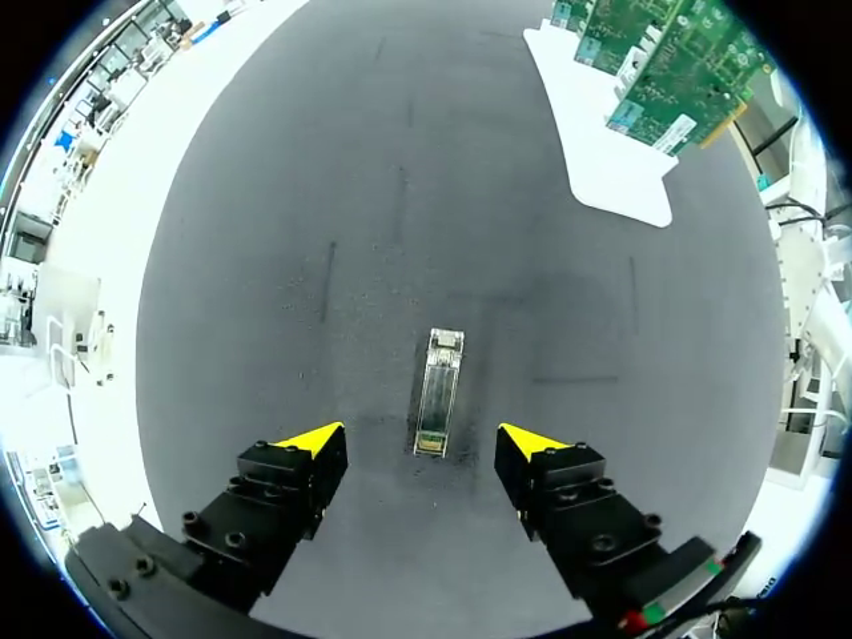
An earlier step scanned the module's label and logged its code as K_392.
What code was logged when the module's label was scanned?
K_392
Please work out how wide the small optical module at 437,393 is.
about 0.015 m
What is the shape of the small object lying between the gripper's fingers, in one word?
Rectangular
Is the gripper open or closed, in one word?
Open
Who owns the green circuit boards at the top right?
Can't tell from the photo
